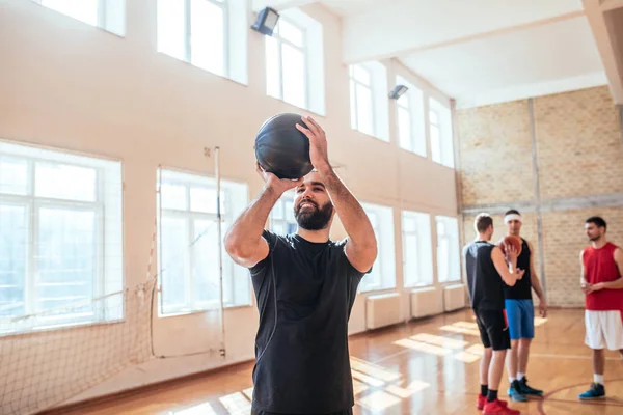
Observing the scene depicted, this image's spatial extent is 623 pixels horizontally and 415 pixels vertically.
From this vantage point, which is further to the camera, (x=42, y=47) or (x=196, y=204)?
(x=196, y=204)

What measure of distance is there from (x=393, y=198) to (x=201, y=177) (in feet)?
17.1

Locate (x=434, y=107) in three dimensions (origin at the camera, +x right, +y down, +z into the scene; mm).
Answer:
(3196, -2603, 14078)

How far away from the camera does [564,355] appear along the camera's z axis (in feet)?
21.5

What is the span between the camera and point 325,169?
1671mm

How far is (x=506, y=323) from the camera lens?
4031mm

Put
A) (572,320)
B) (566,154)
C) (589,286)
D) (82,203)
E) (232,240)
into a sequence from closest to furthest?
1. (232,240)
2. (589,286)
3. (82,203)
4. (572,320)
5. (566,154)

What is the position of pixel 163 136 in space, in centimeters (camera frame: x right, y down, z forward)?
(-163, -78, 596)

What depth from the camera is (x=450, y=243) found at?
1395 cm

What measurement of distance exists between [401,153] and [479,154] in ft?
11.0

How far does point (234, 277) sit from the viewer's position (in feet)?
23.2

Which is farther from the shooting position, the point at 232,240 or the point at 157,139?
the point at 157,139

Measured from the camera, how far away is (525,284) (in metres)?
4.58

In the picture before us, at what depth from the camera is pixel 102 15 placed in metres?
5.78

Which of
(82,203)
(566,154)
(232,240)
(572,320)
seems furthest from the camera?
(566,154)

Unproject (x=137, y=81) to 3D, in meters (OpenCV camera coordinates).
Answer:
(-1.84, -1.33, 5.73)

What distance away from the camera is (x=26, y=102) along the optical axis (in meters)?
4.70

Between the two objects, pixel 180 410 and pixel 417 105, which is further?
pixel 417 105

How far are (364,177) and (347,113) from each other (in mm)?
1212

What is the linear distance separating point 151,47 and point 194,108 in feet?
2.75

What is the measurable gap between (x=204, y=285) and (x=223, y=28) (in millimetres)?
3451

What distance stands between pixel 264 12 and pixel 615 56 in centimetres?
564

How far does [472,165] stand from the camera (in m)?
13.9
